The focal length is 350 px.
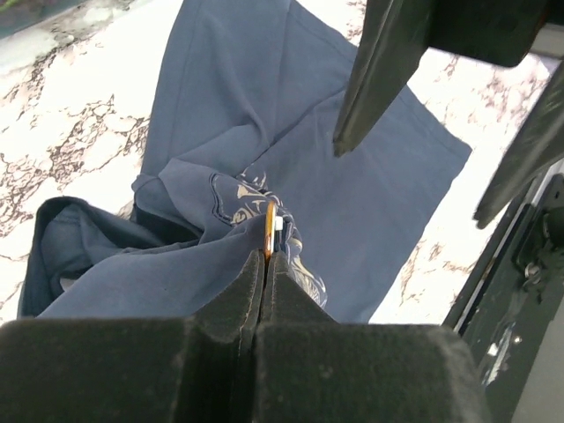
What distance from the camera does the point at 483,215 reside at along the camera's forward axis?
107mm

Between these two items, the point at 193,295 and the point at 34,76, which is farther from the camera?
the point at 34,76

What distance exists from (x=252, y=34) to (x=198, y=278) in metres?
0.281

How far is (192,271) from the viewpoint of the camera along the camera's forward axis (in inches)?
6.85

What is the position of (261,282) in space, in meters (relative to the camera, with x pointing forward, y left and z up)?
(0.108, 0.007, -0.021)

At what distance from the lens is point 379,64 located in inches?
4.78

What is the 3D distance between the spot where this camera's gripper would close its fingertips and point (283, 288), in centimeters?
4.8

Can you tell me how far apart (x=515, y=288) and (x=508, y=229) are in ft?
0.272

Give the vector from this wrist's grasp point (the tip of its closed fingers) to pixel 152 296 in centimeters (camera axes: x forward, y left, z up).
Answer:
(2.8, 6.1, -2.3)

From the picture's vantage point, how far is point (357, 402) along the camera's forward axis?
0.096 feet

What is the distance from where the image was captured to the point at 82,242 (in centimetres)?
25.8

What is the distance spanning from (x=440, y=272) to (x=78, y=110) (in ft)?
1.377

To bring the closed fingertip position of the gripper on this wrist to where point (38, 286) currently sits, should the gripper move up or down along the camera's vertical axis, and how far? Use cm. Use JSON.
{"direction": "down", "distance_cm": 3.2}

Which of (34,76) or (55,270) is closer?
(55,270)

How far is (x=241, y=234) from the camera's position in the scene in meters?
0.173

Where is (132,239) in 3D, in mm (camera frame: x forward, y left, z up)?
(267, 118, -18)

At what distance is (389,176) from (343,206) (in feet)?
0.256

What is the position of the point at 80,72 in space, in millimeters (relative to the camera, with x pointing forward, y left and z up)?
(291, 174, 122)

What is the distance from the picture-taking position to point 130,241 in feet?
0.879

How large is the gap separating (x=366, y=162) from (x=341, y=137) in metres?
0.279

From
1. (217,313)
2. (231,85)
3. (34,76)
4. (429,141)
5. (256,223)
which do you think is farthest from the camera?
(429,141)

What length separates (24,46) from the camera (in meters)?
0.277

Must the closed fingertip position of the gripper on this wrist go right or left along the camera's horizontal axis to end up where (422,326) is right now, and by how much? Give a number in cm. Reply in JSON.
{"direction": "right", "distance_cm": 2.0}

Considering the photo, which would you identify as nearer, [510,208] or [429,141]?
[429,141]

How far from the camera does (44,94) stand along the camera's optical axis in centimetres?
27.8

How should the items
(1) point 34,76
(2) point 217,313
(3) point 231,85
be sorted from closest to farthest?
1. (2) point 217,313
2. (1) point 34,76
3. (3) point 231,85

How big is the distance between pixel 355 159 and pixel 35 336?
0.379 metres
